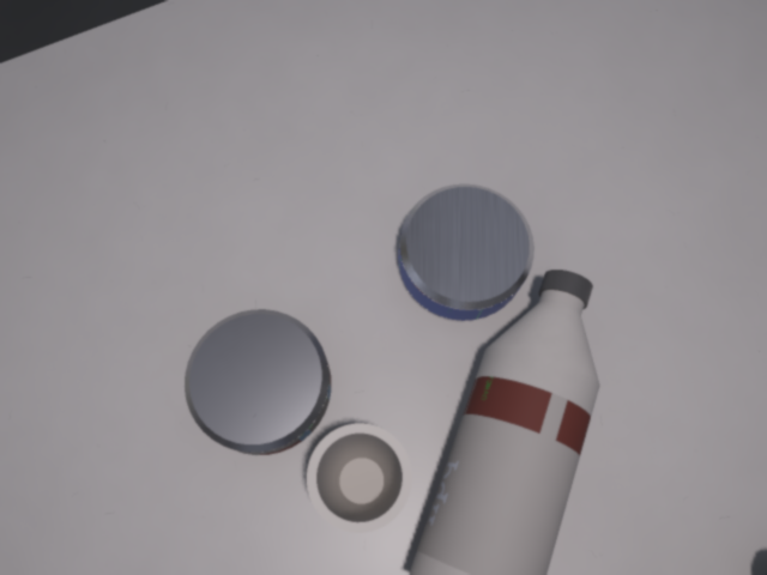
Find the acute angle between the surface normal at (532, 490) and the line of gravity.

15 deg

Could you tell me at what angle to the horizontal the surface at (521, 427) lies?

10 deg

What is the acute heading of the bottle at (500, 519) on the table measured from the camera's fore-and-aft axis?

18 deg

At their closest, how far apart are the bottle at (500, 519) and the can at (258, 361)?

7.8cm

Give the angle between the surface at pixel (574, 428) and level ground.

41 deg

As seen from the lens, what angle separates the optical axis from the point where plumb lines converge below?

18 deg

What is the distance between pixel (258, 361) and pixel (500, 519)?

16.2cm

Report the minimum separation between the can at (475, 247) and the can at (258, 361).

6.8cm

